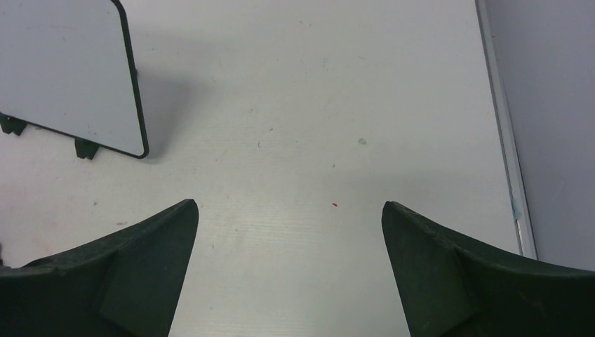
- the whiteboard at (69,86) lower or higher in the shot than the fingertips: higher
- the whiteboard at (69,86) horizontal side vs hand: left
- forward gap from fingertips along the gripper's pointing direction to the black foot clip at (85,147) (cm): 23.4
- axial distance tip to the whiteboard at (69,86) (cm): 26.6
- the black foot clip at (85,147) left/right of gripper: left
